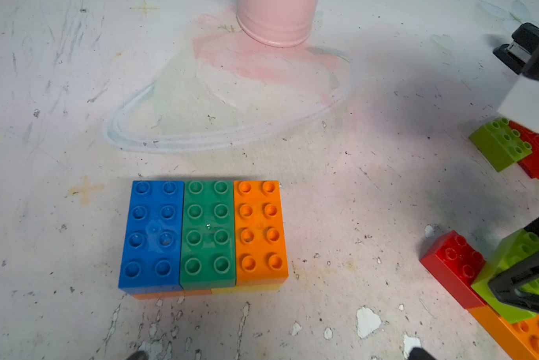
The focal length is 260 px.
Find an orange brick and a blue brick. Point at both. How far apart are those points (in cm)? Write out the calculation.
Orange brick: at (259, 222), depth ≈ 17.2 cm
Blue brick: at (151, 258), depth ≈ 15.4 cm
Gap in the image plane ≈ 6.4 cm
Depth gap = 17.2 − 15.4 = 1.8 cm
Straight-line distance = √(gap in the image plane² + depth gap²) = √(6.4² + 1.8²) = 6.6 cm
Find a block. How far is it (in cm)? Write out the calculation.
Pixel: (450, 260)
Opposite edges: (445, 288), (480, 253)
Size in the image = √((480 − 445)² + (288 − 253)²) = 49 px
Real size ≈ 3.7 cm
Depth = focal length × real size ÷ size in the image = 260 × 3.7 ÷ 49 = 19.6 cm
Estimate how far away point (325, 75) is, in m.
0.30
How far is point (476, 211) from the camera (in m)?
0.25
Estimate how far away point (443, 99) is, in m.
0.32
